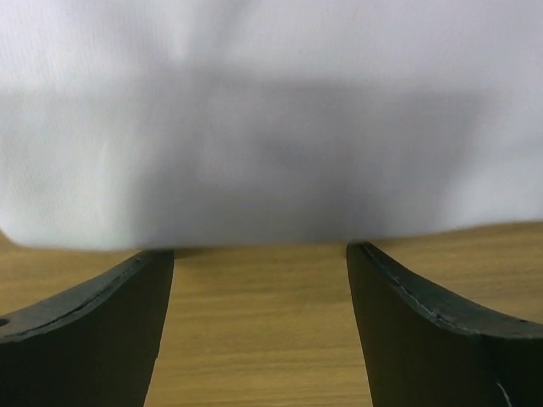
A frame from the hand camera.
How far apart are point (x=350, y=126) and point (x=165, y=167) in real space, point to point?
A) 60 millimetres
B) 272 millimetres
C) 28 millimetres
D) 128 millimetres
A
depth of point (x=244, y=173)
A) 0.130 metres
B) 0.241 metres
A
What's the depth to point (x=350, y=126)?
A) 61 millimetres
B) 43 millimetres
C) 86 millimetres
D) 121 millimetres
D
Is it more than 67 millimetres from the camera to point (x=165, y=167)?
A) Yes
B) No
A
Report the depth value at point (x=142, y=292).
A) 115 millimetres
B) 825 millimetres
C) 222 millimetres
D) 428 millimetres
A
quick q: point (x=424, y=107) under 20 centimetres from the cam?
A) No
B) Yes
B
